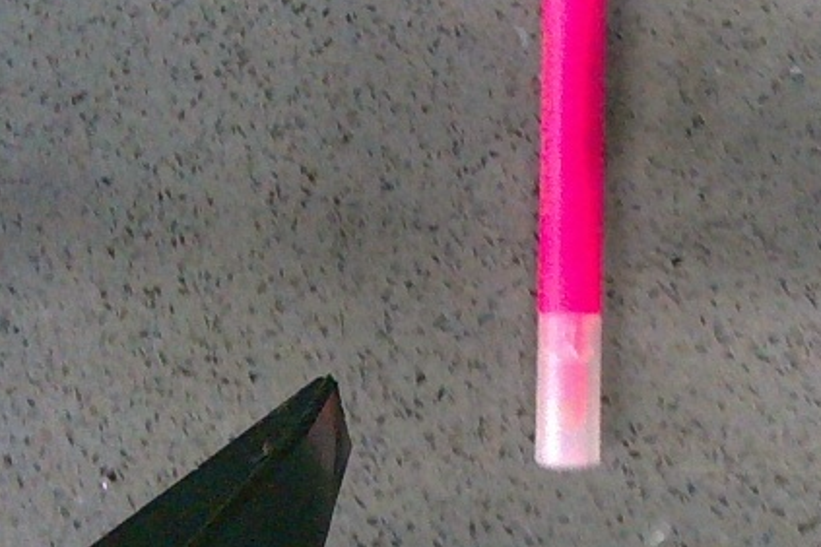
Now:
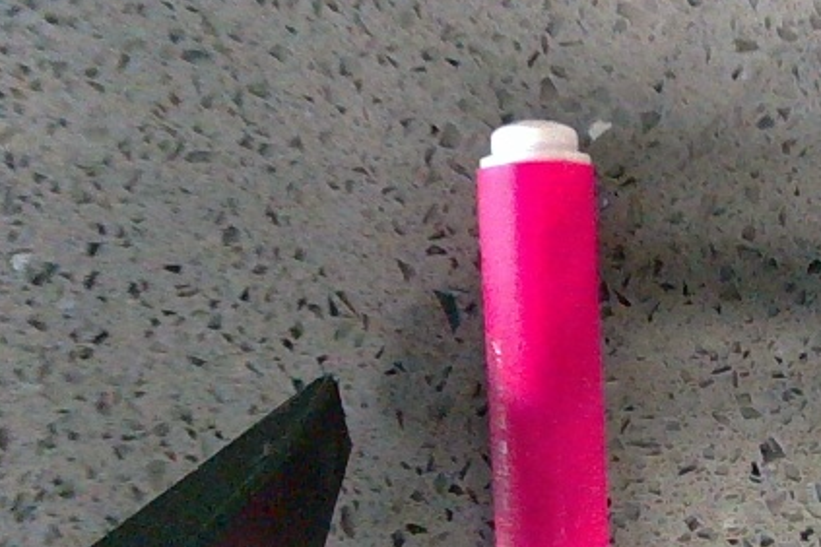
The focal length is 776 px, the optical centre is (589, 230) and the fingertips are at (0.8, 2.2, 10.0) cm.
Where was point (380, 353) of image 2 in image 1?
[482, 58]
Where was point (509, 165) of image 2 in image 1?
out of view
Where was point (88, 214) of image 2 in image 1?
out of view
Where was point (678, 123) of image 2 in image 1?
out of view
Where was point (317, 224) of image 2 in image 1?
out of view
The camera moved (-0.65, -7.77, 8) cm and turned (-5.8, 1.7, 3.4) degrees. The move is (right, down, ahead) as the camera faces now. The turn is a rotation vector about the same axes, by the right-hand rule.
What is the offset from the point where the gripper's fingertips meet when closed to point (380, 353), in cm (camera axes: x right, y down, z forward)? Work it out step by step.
Same point in image 1: (482, 58)
Lens distortion: small
With the camera's turn undone = (482, 58) rotated by (5.8, -1.7, -3.4) degrees = (442, -20)
Shift in y = -20 - 353 = -373 px
Pixels from centre = -20 - 230 = -250 px
Depth = (focal length * move down - pixels from centre * move ahead) / shift = (776 * (-7.77) - (-250) * 8) / (-373) = (-6029.52 - (-2000)) / (-373) = -4029.52 / (-373) = 10.8 cm
Right of the camera = (x - centre x) * depth / focal length = (380 - 589) * 10.8 / 776 = -2.9 cm
Down from the camera = (y - centre y) * depth / focal length = (353 - 230) * 10.8 / 776 = 1.7 cm
Offset = (right, down, depth) - fingertips = (-2.9, 1.7, 10.8) - (0.8, 2.2, 10.0) = (-3.7, -0.5, 0.8) cm
Would closing now pinch that exact spot? maybe
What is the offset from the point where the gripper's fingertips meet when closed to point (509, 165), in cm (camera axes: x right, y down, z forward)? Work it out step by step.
Same point in image 1: out of view, so can't triangulate
Estimated depth ≈ 9.5 cm
Right of the camera = (x - centre x) * depth / focal length = (509 - 589) * 9.5 / 776 = -1.0 cm
Down from the camera = (y - centre y) * depth / focal length = (165 - 230) * 9.5 / 776 = -0.8 cm
Offset = (right, down, depth) - fingertips = (-1.0, -0.8, 9.5) - (0.8, 2.2, 10.0) = (-1.8, -3.0, -0.5) cm
Would closing now pinch that exact spot? no
